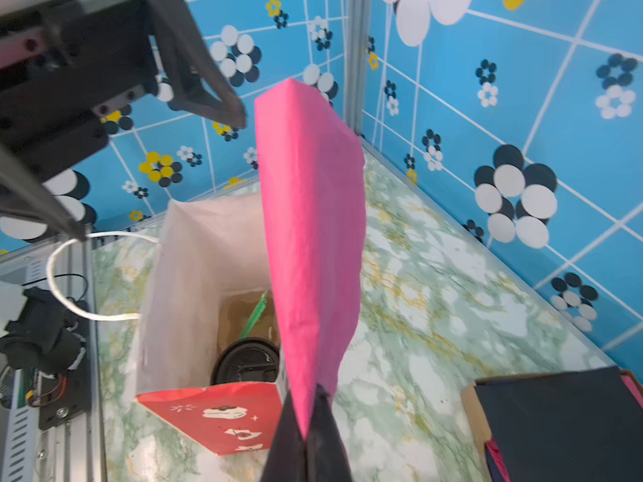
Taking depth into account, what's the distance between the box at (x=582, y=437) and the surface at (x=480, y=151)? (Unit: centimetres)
Straight line: 42.2 centimetres.

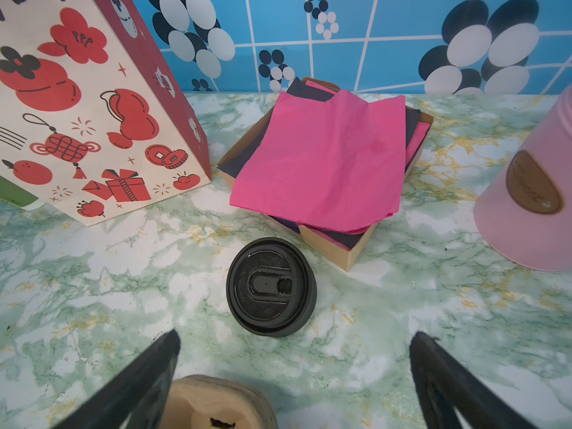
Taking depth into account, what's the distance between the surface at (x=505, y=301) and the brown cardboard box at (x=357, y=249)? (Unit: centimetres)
Straight line: 15.2 centimetres.

